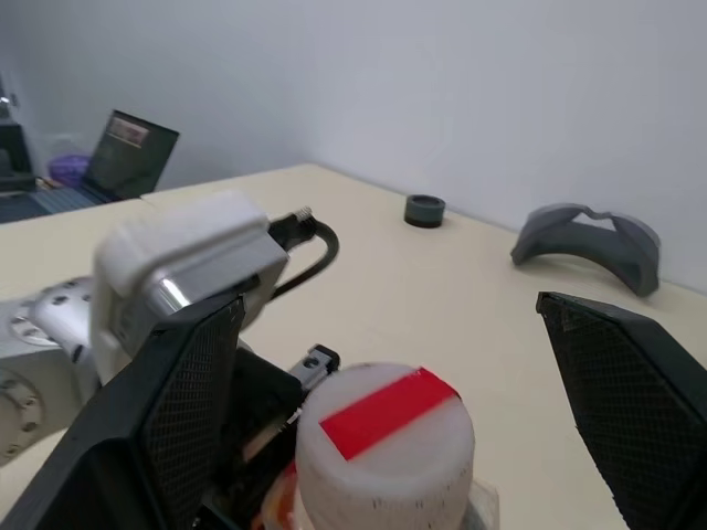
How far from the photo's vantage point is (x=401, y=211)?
72.0 centimetres

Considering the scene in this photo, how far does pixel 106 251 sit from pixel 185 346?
57 millimetres

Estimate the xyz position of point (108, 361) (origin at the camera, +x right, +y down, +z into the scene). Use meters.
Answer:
(-0.081, 0.031, 0.145)

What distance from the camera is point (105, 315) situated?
0.128 meters

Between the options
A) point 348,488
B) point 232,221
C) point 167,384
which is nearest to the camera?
point 167,384

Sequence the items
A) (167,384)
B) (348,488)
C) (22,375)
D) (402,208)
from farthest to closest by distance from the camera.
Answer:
(402,208), (22,375), (348,488), (167,384)

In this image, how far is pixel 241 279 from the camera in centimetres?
12.0

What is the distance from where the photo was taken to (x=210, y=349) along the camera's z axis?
8.0 cm

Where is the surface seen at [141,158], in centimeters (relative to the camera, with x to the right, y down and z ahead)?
(-43.2, -23.0, 89.8)

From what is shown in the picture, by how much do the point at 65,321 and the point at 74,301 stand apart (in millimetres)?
12

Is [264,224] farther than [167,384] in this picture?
Yes

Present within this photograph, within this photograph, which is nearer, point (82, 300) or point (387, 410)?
point (387, 410)

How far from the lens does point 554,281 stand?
545 mm

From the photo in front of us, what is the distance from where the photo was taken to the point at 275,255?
0.128 meters

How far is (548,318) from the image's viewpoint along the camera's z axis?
0.334 ft

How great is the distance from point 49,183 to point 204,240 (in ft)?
3.729

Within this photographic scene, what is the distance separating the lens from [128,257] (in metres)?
0.109

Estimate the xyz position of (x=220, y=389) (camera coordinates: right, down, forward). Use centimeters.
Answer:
(-2.5, 2.4, 8.5)

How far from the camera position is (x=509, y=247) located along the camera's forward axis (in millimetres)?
620

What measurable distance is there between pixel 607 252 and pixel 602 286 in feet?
0.142

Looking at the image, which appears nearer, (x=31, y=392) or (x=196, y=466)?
(x=196, y=466)

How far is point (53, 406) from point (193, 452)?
0.162 meters
